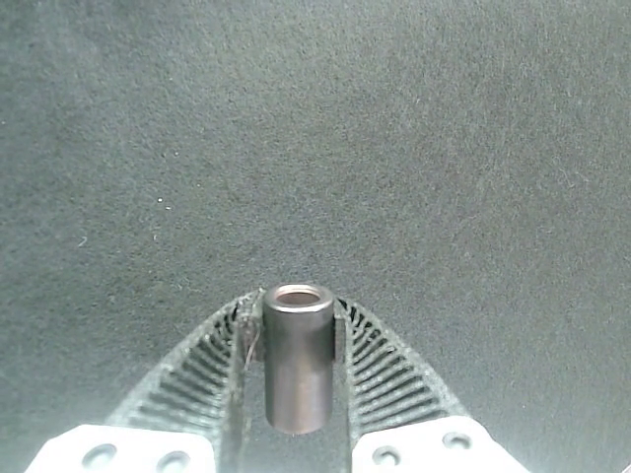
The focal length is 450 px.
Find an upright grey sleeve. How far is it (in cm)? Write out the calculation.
Pixel: (298, 366)
Edges: (298, 285), (298, 434)
Span in pixels = 434 − 285 = 149 px
Physical span ≈ 4.1 cm
Depth = focal length × physical span / span in pixels = 450 × 4.1 / 149 = 12.4 cm
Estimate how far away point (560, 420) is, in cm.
23.2
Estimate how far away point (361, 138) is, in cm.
21.6
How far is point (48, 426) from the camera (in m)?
0.14
